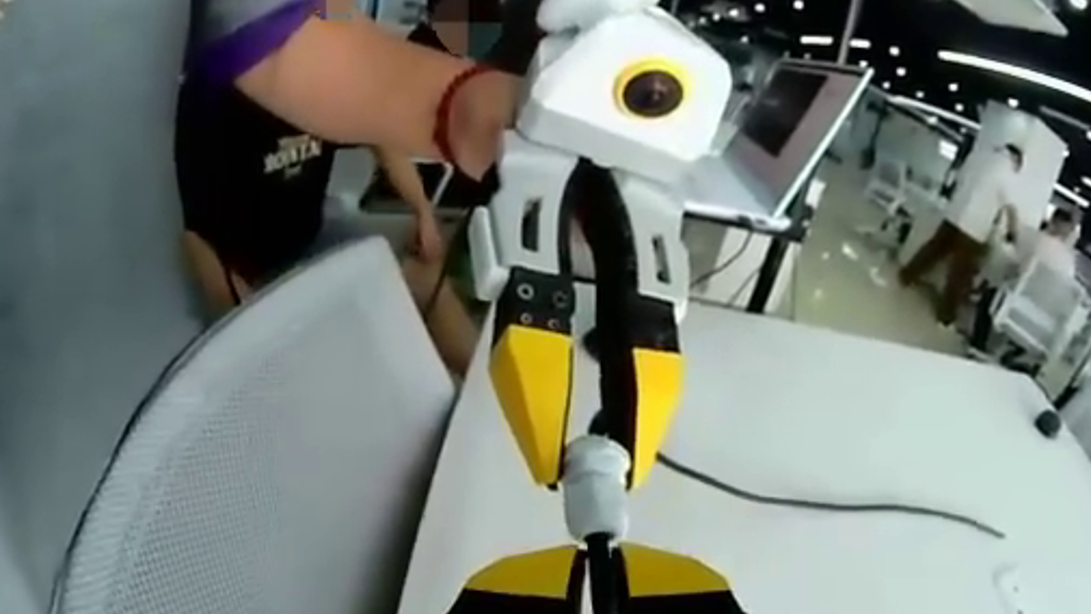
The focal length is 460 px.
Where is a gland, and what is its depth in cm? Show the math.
Pixel: (595, 476)
Edges: (562, 488), (627, 488)
Span in pixels = 627 - 562 = 65 px
Actual span ≈ 1.9 cm
Distance = focal length × actual span / span in pixels = 460 × 1.9 / 65 = 13.4 cm
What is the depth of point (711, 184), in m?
0.63
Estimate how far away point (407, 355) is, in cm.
36.3
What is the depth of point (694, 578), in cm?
8.9
